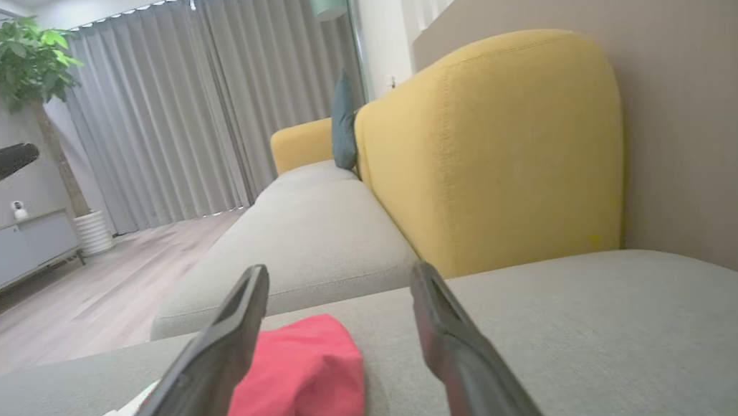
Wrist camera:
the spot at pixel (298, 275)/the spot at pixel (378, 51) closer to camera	the spot at pixel (298, 275)
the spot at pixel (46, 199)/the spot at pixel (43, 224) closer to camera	the spot at pixel (43, 224)
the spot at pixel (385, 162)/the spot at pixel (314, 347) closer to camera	the spot at pixel (314, 347)
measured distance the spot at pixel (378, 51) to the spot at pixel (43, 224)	2.74 m
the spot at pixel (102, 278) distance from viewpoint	2.15 m
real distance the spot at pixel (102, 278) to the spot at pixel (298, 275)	2.25 m
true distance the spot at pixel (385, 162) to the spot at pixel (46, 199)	3.33 m
